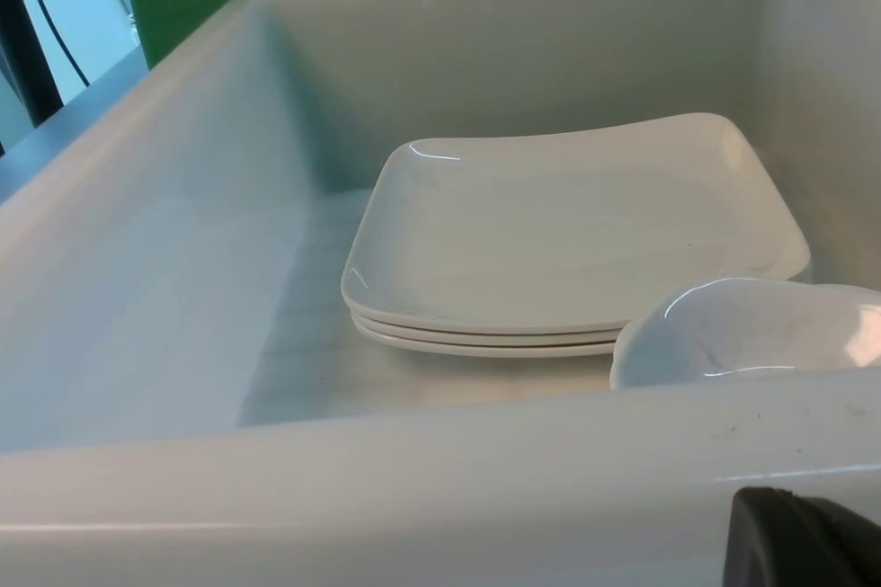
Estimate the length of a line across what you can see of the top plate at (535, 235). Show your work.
True size ≈ 24.1 cm
Edges: (350, 250), (787, 208)
Apparent size = √((787 − 350)² + (250 − 208)²) = 439 px
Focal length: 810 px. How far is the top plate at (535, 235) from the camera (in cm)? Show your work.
Distance = focal length × true size ÷ apparent size = 810 × 24.1 ÷ 439 = 44.5 cm
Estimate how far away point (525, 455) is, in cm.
14.5
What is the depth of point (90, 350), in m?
0.293
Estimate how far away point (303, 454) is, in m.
0.151
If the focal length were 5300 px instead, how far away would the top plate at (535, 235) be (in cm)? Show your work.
Distance = focal length × true size ÷ apparent size = 5300 × 24.1 ÷ 439 = 291.0 cm
